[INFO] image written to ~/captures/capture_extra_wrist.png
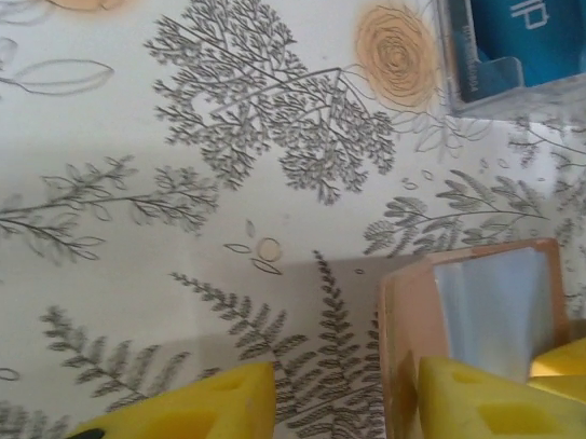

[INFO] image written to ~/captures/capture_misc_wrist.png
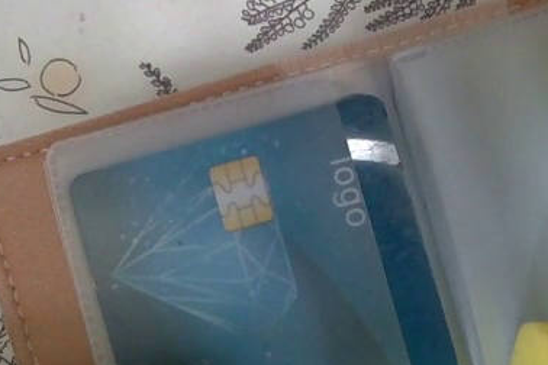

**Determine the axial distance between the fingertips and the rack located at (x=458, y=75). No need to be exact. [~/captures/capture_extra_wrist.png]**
Around 11 cm to go.

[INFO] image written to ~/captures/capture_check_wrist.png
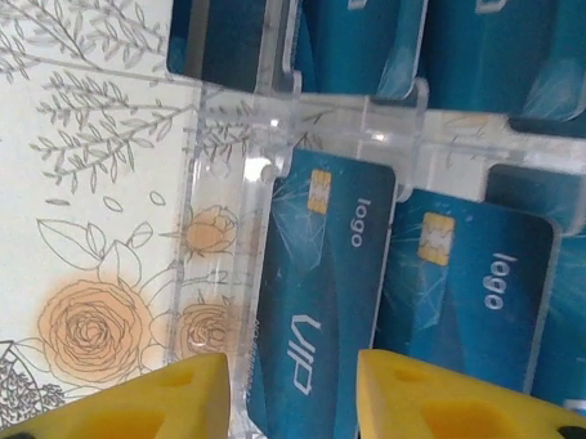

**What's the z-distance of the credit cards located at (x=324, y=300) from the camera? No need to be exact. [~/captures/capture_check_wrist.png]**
About 13 cm.

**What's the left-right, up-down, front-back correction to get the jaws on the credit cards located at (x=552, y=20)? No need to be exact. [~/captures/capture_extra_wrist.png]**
Go 8 cm right, 7 cm up and 10 cm forward.

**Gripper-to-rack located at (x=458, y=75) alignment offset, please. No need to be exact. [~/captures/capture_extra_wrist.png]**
Correction is 5 cm right and 5 cm up.

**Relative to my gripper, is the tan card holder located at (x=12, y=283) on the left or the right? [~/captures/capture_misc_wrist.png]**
Pretty sure it's left.

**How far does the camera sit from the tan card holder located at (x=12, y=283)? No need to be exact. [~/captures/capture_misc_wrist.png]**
That's 10 cm.

